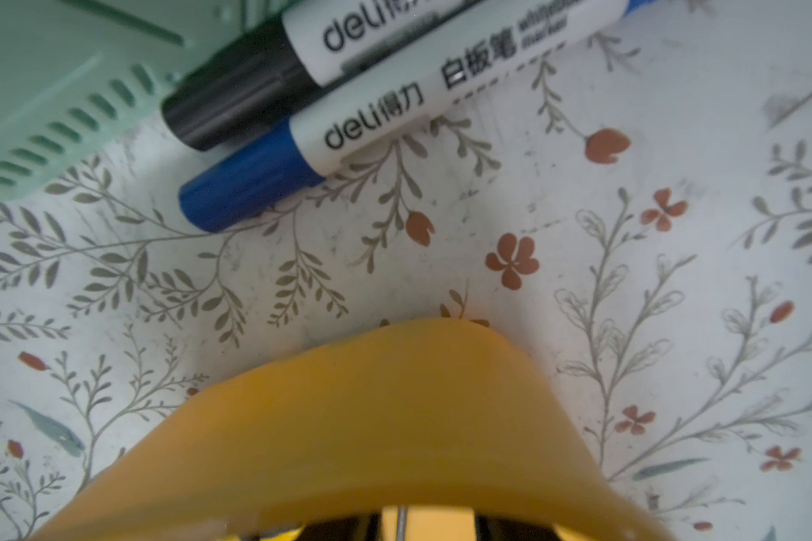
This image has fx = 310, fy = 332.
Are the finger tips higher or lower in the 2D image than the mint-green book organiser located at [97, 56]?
lower
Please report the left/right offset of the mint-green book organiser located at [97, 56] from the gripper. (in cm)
left: 6.6
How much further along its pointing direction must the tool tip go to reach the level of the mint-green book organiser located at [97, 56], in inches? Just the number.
0.3
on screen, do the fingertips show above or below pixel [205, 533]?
above
